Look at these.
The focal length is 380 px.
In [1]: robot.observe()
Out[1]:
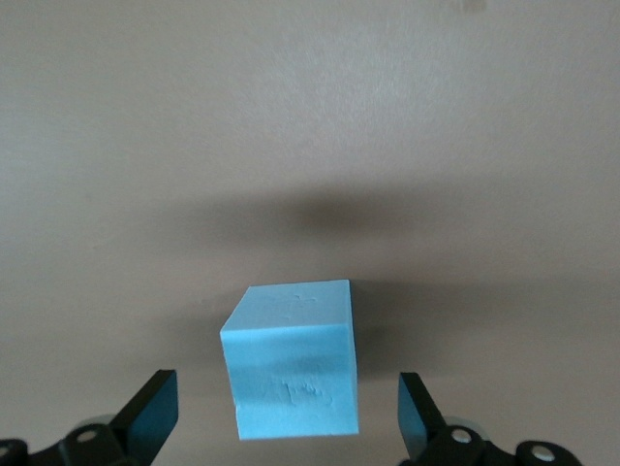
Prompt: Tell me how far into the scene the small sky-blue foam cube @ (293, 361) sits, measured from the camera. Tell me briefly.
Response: 6.8 inches or so.

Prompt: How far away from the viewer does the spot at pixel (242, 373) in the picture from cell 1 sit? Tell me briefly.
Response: Looks like 6.9 inches.

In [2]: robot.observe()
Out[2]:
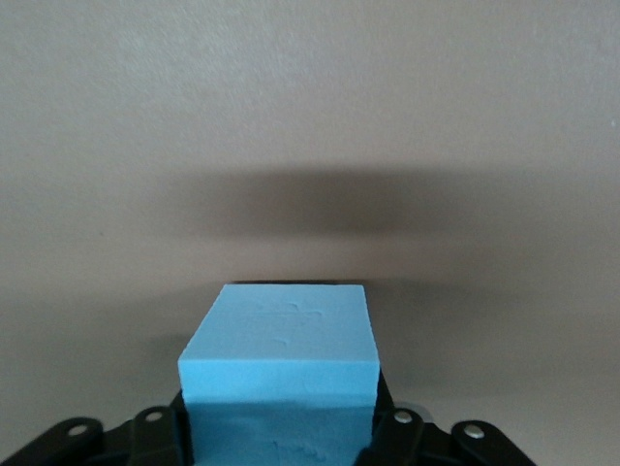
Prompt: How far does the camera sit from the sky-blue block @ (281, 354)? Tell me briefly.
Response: About 4.6 inches from the camera.

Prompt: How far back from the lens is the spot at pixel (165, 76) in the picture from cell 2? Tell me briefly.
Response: Close to 5.7 inches.

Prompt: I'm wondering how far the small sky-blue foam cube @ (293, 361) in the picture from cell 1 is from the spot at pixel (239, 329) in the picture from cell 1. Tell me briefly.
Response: Roughly 1.1 inches.

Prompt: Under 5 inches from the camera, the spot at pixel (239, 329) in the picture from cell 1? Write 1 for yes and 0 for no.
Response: 0

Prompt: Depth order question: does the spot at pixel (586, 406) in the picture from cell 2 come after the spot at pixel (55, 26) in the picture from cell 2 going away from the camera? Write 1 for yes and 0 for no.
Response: 1

